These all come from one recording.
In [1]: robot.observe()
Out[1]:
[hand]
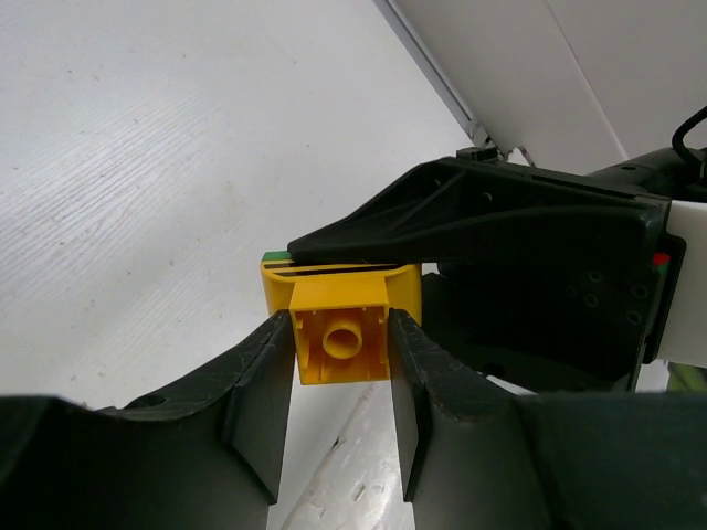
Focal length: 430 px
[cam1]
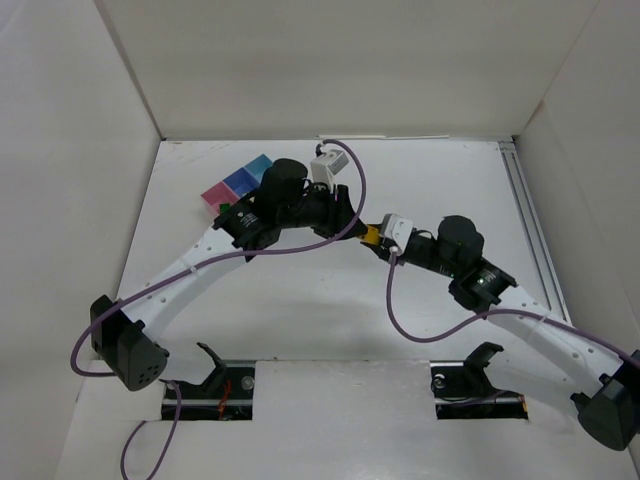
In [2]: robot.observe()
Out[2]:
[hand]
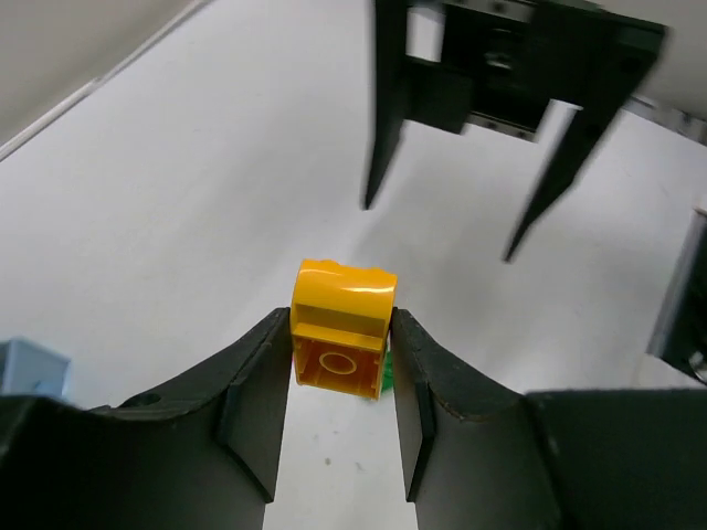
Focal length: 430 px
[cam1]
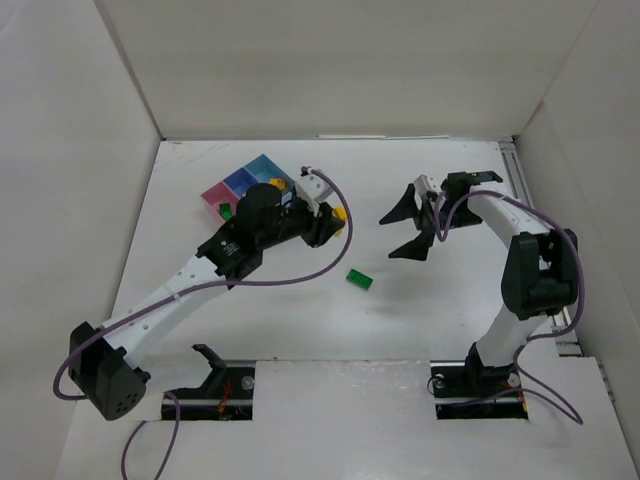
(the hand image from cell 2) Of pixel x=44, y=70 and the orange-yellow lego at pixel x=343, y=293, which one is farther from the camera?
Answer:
Pixel x=44, y=70 is further away.
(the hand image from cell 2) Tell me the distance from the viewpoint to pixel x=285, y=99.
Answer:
Approximately 54.7 centimeters.
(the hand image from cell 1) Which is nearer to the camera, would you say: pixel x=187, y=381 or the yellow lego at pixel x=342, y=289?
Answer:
Pixel x=187, y=381 is closer to the camera.
